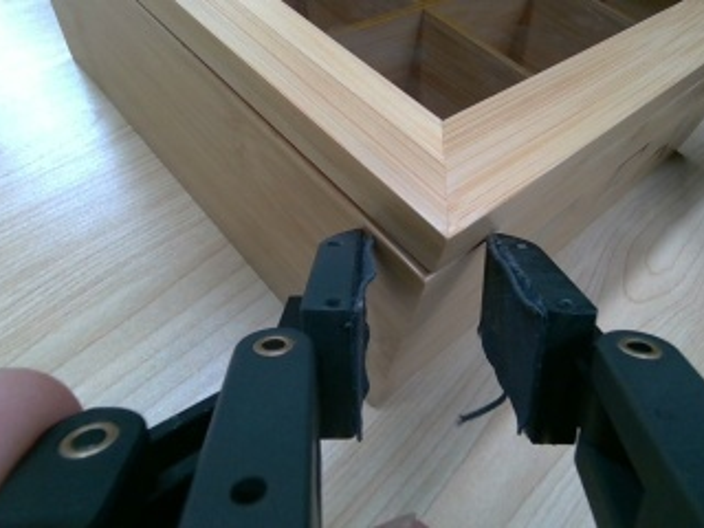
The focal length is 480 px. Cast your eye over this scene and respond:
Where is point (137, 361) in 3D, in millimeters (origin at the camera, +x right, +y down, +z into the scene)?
(-70, 32, 159)

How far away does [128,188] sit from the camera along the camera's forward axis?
0.20 meters

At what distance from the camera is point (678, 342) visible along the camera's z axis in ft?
0.60

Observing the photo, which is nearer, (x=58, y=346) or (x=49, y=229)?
(x=58, y=346)

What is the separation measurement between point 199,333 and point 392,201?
10.5 centimetres

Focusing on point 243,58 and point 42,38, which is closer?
point 243,58

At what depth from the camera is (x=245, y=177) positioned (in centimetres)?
14.5

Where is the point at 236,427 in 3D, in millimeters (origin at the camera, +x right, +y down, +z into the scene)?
(-13, 19, 56)

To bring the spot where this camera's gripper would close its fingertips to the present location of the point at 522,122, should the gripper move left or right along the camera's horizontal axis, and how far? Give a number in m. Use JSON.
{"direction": "right", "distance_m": 0.020}

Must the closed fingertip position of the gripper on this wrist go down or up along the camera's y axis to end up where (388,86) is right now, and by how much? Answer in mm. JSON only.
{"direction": "up", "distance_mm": 46}

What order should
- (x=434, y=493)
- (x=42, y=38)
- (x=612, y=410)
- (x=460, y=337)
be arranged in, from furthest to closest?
(x=42, y=38), (x=460, y=337), (x=434, y=493), (x=612, y=410)

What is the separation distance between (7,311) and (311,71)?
135mm

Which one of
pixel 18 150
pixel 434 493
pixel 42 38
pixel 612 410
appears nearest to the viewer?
pixel 612 410

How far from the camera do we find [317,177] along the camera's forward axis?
10.4 cm

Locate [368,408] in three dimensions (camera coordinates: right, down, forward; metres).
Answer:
(0.006, 0.047, 0.157)

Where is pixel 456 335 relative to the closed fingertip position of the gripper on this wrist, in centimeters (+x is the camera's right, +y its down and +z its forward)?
(2.1, 1.8, 5.4)

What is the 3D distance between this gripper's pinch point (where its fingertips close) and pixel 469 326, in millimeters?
68

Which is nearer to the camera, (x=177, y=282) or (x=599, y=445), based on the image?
(x=599, y=445)

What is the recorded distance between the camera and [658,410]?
5.5 centimetres

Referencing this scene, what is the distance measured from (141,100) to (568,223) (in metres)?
0.17

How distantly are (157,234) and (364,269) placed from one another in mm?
130

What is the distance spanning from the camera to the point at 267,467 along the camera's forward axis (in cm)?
5.1

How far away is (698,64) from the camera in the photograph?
0.13 m

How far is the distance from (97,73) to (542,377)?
0.24 m

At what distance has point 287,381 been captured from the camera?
2.46 inches

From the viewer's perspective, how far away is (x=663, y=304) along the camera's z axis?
7.60 inches
